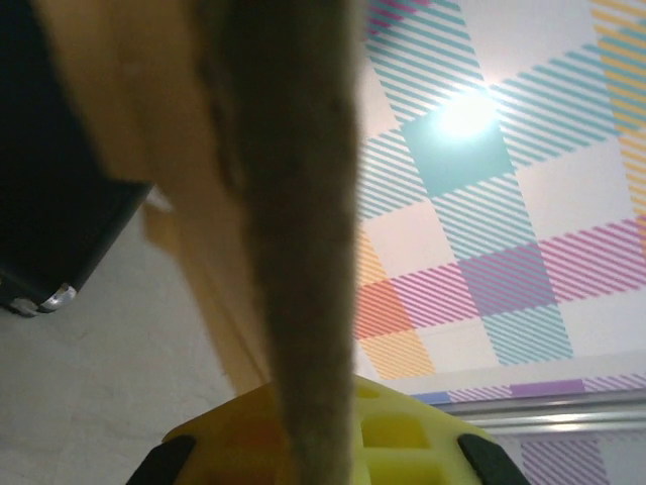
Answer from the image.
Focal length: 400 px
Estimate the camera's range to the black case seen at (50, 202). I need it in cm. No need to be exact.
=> approx. 27 cm
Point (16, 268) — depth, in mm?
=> approx. 247 mm
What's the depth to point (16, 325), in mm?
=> approx. 292 mm
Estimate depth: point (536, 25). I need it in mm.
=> approx. 331 mm
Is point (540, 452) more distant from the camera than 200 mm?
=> yes
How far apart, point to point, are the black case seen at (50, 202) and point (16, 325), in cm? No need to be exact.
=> approx. 10 cm
